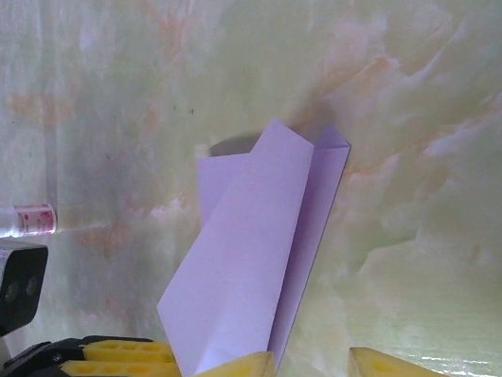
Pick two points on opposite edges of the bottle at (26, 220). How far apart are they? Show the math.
True size ≈ 2.7 cm
Endpoints: (26, 206), (28, 235)
Size in the image = √((28 - 26)² + (235 - 206)²) = 29 px
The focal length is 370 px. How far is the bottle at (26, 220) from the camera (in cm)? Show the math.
Distance = focal length · true size / size in the image = 370 · 2.7 / 29 = 34.4 cm
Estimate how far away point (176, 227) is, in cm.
21.5
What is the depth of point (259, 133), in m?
0.164
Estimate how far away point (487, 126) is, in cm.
10.6
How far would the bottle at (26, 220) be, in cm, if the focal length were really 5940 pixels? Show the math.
Distance = focal length · true size / size in the image = 5940 · 2.7 / 29 = 553.0 cm
